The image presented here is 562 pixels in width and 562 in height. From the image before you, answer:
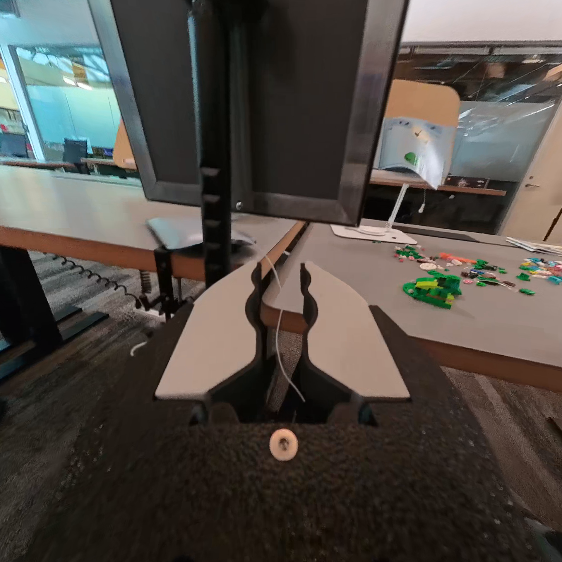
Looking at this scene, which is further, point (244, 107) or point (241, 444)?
point (244, 107)

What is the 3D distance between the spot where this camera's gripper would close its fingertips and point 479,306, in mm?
356

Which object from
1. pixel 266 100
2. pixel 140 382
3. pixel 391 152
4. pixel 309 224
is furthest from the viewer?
pixel 309 224

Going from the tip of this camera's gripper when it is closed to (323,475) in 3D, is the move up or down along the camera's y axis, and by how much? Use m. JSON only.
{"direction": "down", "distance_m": 0.047}

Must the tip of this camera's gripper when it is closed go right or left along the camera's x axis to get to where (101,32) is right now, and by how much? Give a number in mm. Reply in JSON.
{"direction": "left", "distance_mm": 150}

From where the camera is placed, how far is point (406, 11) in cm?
14.8

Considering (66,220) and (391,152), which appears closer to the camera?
(66,220)

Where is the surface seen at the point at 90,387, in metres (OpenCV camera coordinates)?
(-0.775, 0.436, 0.961)

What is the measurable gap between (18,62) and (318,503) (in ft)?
23.846

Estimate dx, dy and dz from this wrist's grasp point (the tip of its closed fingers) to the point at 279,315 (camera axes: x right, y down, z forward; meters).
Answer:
(-0.002, 0.053, 0.152)

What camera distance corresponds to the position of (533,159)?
3.155 meters

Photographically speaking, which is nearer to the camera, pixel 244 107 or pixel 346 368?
pixel 346 368

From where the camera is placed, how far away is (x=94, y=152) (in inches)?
176.35

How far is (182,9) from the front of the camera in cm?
17.5

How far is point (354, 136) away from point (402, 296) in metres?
0.247

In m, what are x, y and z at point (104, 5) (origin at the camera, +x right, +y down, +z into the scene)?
(-0.140, -0.218, 0.186)

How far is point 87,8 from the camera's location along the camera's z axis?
3414mm

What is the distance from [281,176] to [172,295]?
210 mm

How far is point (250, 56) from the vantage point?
0.588 ft

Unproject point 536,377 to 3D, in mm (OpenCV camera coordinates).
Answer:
(269, 102, 248)

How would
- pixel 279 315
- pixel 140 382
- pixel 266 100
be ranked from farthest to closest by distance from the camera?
pixel 279 315 → pixel 266 100 → pixel 140 382

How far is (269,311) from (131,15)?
0.292 meters

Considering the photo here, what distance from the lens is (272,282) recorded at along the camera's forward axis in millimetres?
357

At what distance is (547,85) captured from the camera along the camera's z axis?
2925 mm

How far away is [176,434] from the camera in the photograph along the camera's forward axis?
5.1 cm

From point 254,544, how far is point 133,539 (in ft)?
0.064

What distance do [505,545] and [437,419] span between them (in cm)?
2.2
